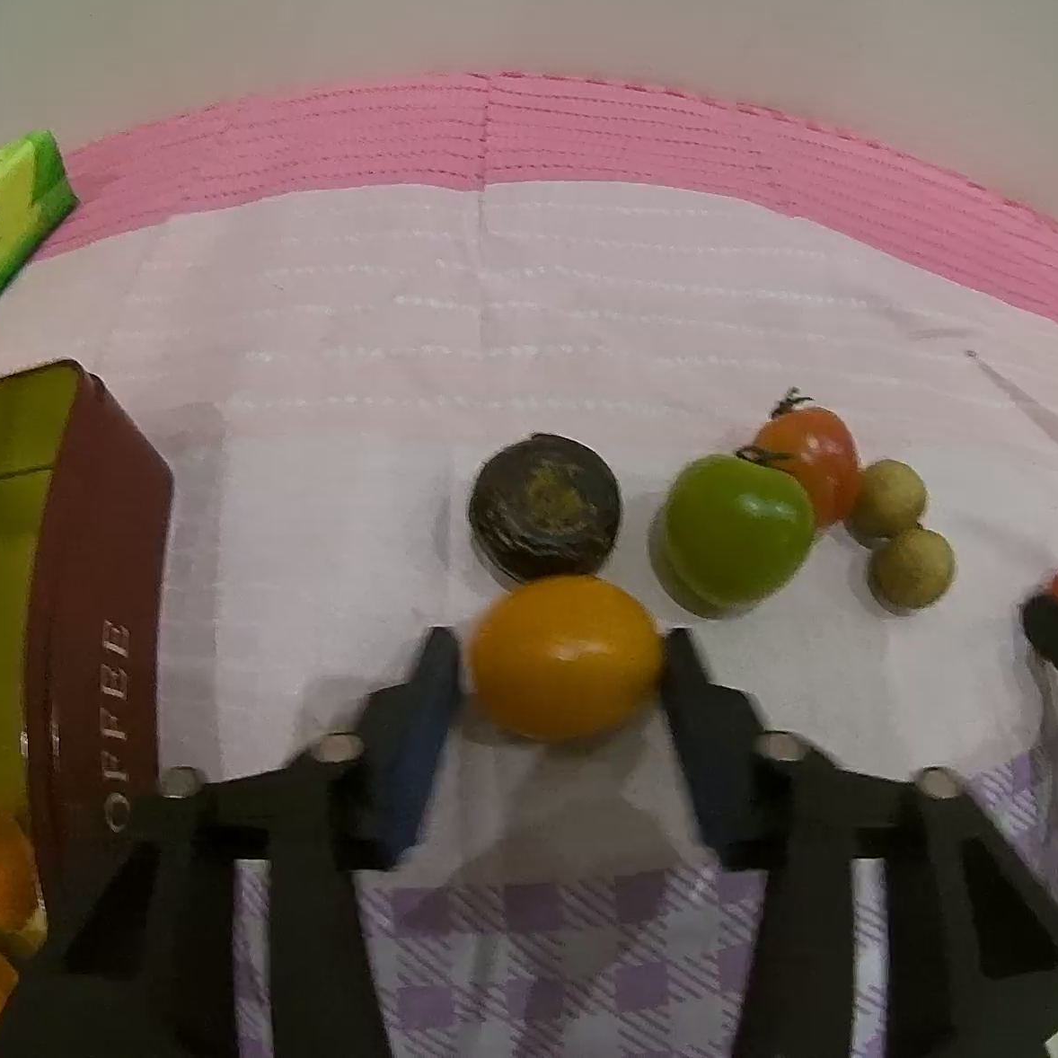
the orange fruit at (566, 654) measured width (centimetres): 3.7
